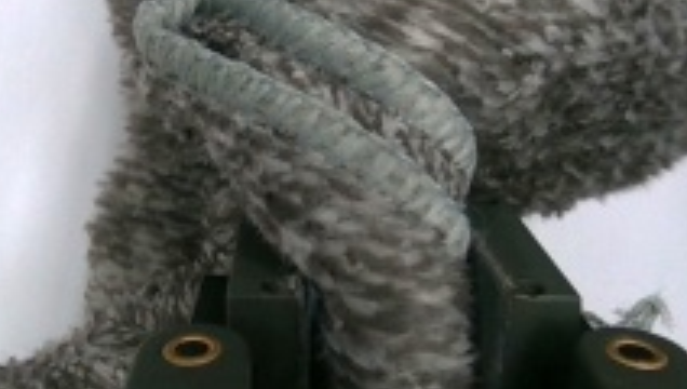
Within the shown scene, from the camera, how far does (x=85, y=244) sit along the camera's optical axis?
0.188m

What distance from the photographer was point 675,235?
20.2cm

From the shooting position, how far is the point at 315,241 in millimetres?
81

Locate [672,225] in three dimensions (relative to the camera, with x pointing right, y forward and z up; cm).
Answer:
(9.2, 20.3, -0.9)

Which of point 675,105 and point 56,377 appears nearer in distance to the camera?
point 675,105

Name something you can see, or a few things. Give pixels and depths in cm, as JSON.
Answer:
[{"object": "fuzzy grey sock", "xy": [351, 108], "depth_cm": 8.2}]

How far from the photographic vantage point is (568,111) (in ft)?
0.313

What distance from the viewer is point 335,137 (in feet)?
0.257

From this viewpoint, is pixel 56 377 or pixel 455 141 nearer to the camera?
pixel 455 141

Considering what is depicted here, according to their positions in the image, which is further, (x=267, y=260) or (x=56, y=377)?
(x=56, y=377)

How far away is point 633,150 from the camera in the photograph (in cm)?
10.6

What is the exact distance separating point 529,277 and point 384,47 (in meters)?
0.033

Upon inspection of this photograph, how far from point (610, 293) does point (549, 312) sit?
5.13 inches

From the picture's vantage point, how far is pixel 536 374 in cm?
7.8

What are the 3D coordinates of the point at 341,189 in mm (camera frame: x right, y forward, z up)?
(0, 79, 1)

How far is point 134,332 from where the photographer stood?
12.5cm

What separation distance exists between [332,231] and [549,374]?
29 millimetres
